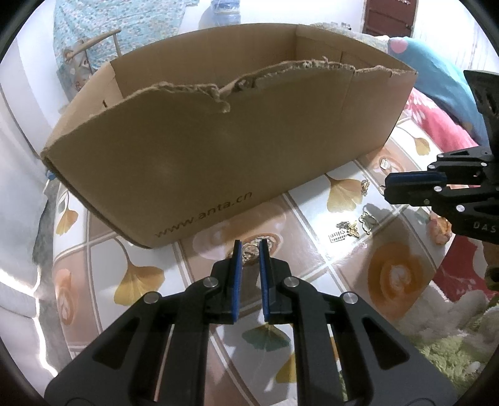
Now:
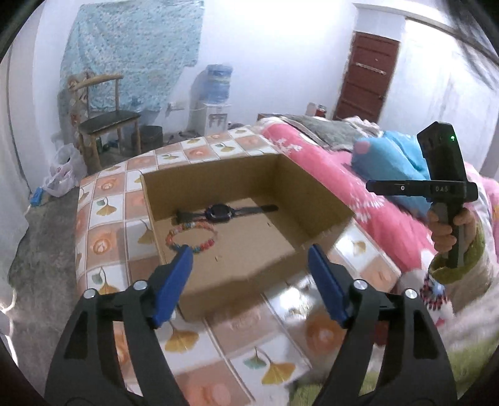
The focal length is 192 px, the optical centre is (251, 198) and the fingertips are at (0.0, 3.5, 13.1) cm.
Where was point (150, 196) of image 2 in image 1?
[119, 81]
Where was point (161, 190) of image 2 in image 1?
[135, 76]
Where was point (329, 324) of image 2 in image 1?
[405, 257]
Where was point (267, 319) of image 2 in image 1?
[298, 243]
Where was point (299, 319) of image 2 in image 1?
[355, 246]
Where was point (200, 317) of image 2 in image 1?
[170, 242]
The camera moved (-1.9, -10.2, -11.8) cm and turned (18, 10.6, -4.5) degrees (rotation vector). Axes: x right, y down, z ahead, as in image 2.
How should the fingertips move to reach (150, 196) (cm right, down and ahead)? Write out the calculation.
In image 1: (119, 81)
Lens distortion: too large to triangulate
Depth ≈ 31.0 cm
Right of the camera ≈ -18.1 cm
Down from the camera ≈ -0.3 cm
From the fingertips = (right, down, depth) - fingertips = (-18.1, -0.3, 31.0) - (0.0, 3.5, 13.1) = (-18.1, -3.8, 17.9) cm
Would closing now pinch that exact spot? no
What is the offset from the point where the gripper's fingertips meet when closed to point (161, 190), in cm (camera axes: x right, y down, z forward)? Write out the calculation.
In image 1: (135, 76)
Lens distortion: too large to triangulate
Depth ≈ 31.7 cm
Right of the camera ≈ -16.0 cm
Down from the camera ≈ -1.5 cm
From the fingertips = (right, down, depth) - fingertips = (-16.0, -1.5, 31.7) - (0.0, 3.5, 13.1) = (-16.0, -5.0, 18.6) cm
Would closing now pinch that exact spot? no
